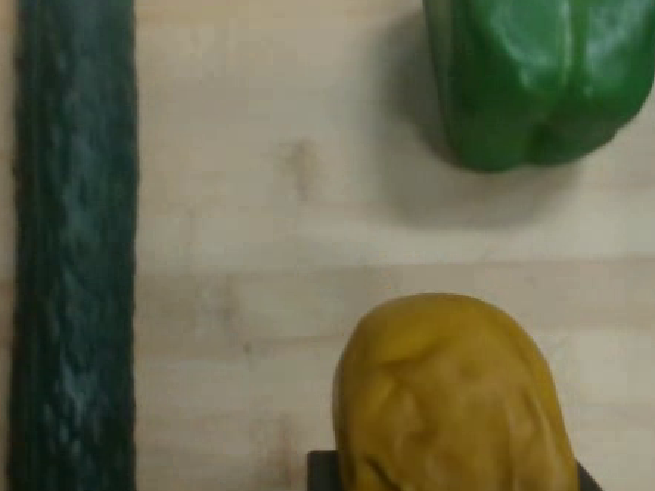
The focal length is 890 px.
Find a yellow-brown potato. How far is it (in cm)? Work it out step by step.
Location: (459, 454)
Edge pixels: (342, 475), (574, 458)
Size in pixels = sqrt((574 - 342)^2 + (475 - 458)^2) = 233 px
Physical size: about 4.0 cm
Depth = focal length * physical size / size in pixels = 890 * 4.0 / 233 = 15.3 cm
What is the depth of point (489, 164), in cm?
28.0
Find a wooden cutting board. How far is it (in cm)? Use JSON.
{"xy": [267, 307], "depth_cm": 28.8}
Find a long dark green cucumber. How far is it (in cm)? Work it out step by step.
Location: (74, 350)
Edge pixels: (14, 334), (134, 334)
Size in pixels = 134 - 14 = 120 px
Physical size: about 3.4 cm
Depth = focal length * physical size / size in pixels = 890 * 3.4 / 120 = 25.2 cm
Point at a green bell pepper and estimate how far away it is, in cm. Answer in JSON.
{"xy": [540, 64], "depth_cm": 24.2}
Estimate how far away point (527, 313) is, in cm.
28.4
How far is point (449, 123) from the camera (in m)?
0.277
